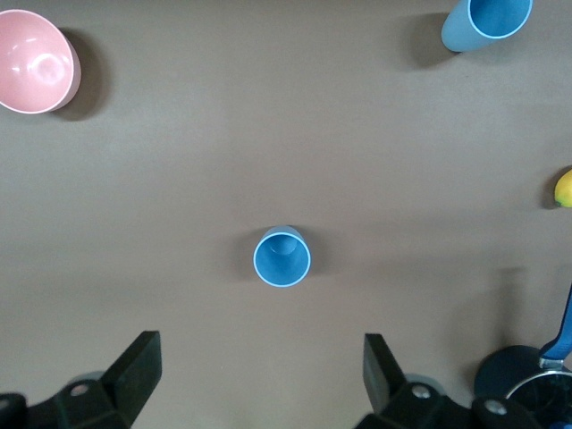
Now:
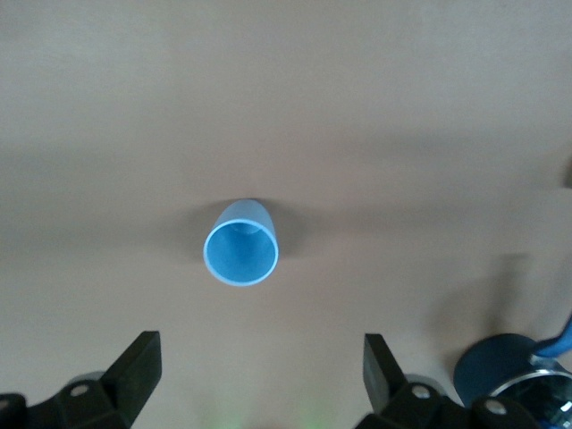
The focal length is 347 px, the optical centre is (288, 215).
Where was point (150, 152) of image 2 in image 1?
[210, 191]
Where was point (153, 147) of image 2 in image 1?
[212, 187]
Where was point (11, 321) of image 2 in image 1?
[88, 335]
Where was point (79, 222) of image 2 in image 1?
[152, 248]
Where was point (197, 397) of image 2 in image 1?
[237, 412]
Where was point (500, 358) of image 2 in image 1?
[512, 365]
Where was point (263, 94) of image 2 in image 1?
[294, 145]
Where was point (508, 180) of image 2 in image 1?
[494, 204]
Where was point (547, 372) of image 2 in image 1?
[555, 372]
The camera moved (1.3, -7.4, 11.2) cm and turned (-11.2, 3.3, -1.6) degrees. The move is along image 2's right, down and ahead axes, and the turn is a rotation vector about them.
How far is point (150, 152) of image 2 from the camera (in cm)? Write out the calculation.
Match in image 1: (210, 191)
Lens distortion: small
Corrected for the turn = (210, 191) rotated by (11.2, -3.3, 1.6) degrees = (187, 117)
Parallax in x = 187 - 150 = 37 px
Pixels from centre = 187 - 288 = -101 px
Depth = (focal length × move right - pixels from centre × move ahead) / parallax = (347 × 1.3 - (-101) × 11.2) / 37 = (451.1 - (-1131.2)) / 37 = 1582.3 / 37 = 42.8 cm
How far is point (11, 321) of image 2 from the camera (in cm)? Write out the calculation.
Match in image 1: (88, 335)
Lens distortion: small
Corrected for the turn = (88, 335) rotated by (11.2, -3.3, 1.6) degrees = (68, 260)
Parallax in y = 260 - 321 = -61 px
Pixels from centre = 260 - 215 = 45 px
Depth = (focal length × move down - pixels from centre × move ahead) / parallax = (347 × (-7.4) - 45 × 11.2) / (-61) = (-2567.8 - 504) / (-61) = -3071.8 / (-61) = 50.4 cm
